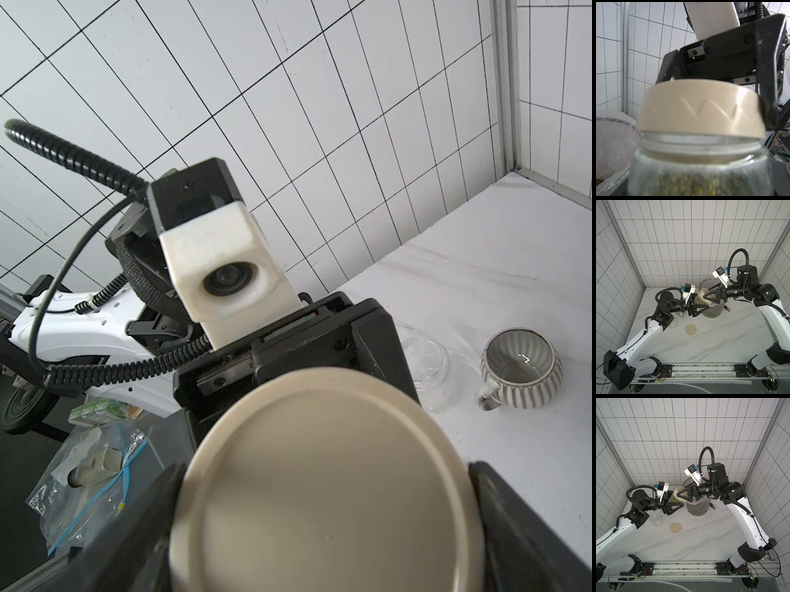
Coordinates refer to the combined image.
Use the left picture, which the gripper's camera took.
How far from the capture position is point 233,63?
1.776 feet

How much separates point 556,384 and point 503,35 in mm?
592

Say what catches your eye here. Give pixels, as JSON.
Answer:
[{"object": "ribbed mug", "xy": [520, 374]}]

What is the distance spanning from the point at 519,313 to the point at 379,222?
0.360 metres

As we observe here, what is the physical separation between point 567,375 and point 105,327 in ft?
1.993

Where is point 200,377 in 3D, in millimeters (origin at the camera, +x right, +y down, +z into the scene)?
(-49, 40, 178)

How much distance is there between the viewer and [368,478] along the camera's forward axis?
7.7 cm

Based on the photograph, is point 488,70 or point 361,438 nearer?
point 361,438

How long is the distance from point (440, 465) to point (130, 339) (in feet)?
1.022

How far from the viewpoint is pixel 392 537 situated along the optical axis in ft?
0.243

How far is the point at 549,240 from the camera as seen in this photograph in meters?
0.598

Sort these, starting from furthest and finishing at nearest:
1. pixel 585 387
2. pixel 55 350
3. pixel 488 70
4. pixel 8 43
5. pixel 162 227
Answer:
pixel 488 70 → pixel 8 43 → pixel 585 387 → pixel 55 350 → pixel 162 227

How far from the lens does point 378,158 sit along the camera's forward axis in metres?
0.691

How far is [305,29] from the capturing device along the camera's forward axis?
0.536m

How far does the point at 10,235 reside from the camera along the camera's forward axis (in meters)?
0.610

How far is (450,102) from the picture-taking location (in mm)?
658

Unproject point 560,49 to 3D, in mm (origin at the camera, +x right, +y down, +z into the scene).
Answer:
(446, -387, 520)

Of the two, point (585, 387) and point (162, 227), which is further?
point (585, 387)
